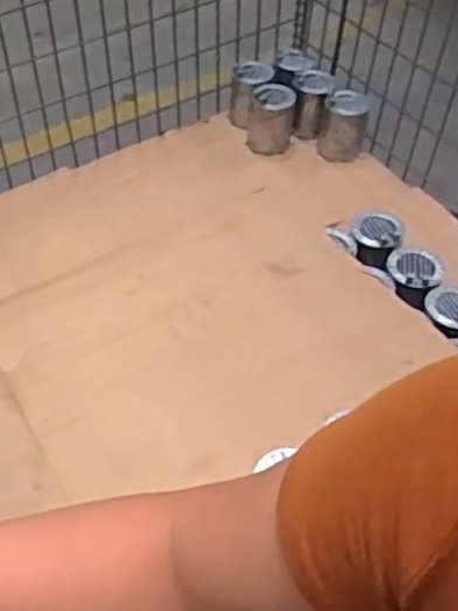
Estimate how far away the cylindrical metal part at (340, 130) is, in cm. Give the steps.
Edge pixels: (351, 89), (334, 162)
Physical size ≈ 14.5 cm
Size in the image = √((351 − 334)² + (162 − 89)²) = 75 px
Focal length ≈ 750 px
Depth = focal length × physical size ÷ size in the image = 750 × 14.5 ÷ 75 = 145.0 cm
